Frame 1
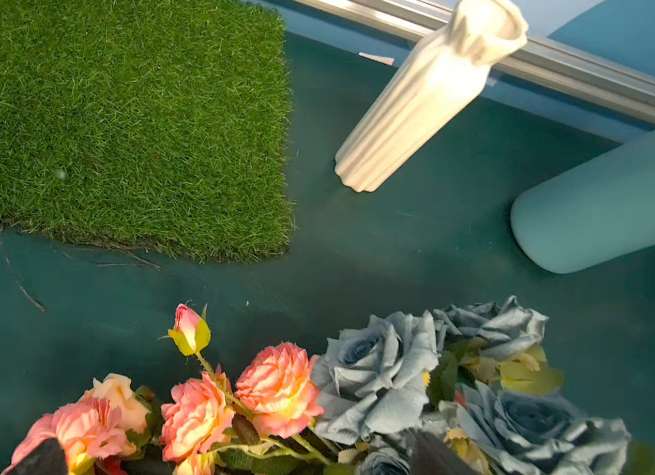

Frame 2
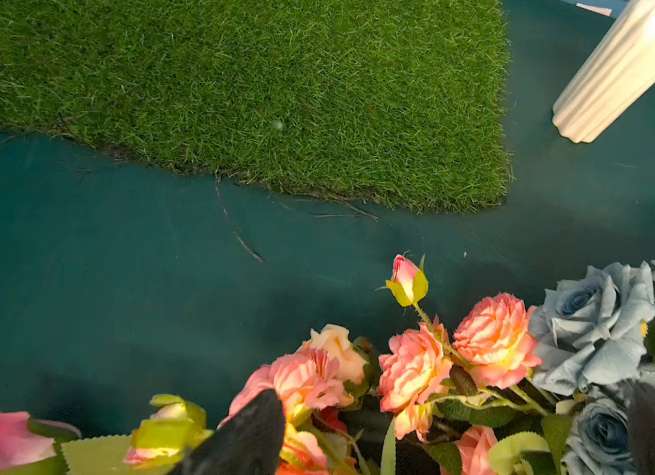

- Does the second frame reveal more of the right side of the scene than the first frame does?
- No.
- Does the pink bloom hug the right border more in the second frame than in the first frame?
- Yes.
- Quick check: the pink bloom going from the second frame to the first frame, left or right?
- Left.
